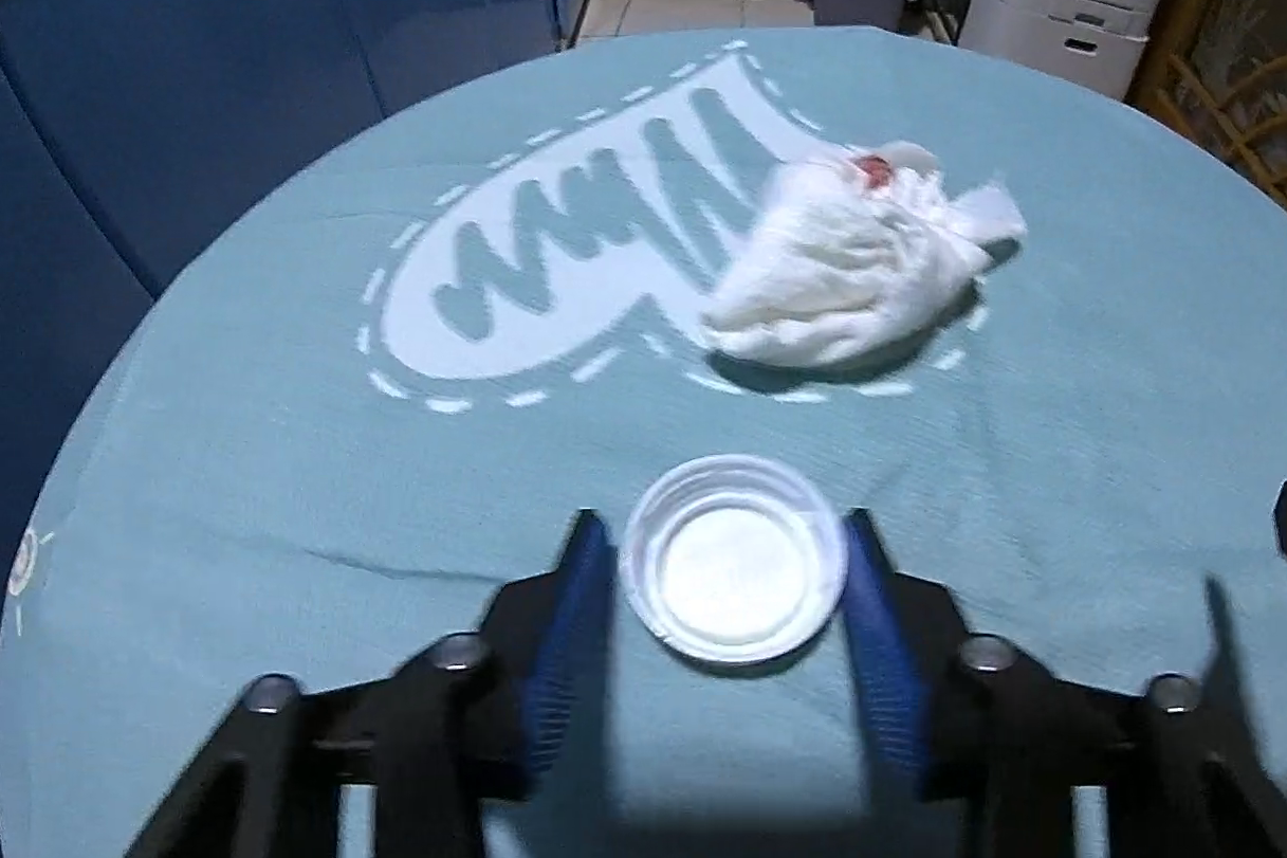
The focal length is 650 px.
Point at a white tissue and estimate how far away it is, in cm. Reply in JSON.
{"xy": [845, 267], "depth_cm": 13.9}
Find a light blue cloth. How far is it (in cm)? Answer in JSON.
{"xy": [329, 443], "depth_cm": 13.7}
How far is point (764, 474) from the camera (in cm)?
12.3
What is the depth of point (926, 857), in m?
0.093
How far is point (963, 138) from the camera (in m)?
0.206
